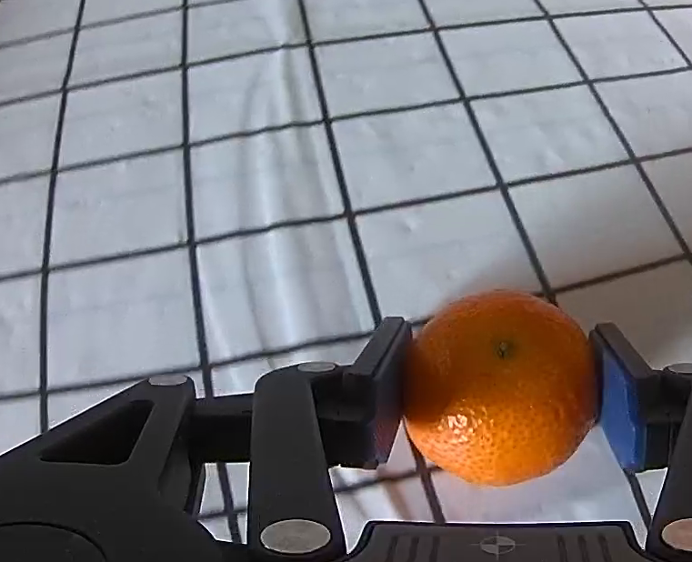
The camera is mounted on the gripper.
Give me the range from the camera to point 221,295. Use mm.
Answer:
About 186 mm.
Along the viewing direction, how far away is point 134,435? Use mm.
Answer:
92 mm, roughly.
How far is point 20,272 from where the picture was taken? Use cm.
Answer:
Somewhere near 19.2 cm.
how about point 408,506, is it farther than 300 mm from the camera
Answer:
no
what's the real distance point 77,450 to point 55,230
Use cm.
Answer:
Best guess: 13.3 cm.
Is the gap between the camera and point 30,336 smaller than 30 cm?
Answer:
yes
